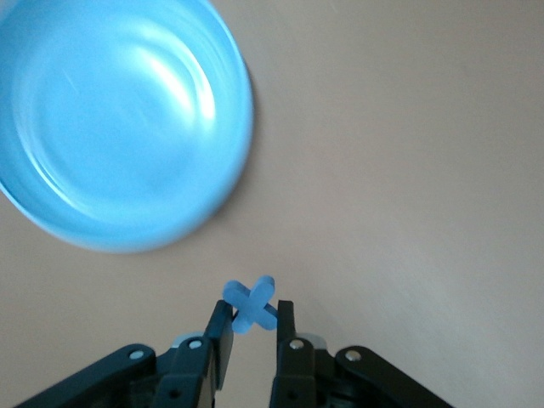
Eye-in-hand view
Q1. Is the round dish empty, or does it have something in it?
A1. It looks empty

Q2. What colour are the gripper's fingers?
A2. Black

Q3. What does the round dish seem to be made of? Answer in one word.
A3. Plastic

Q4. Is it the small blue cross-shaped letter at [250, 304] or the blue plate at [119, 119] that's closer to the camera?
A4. small blue cross-shaped letter

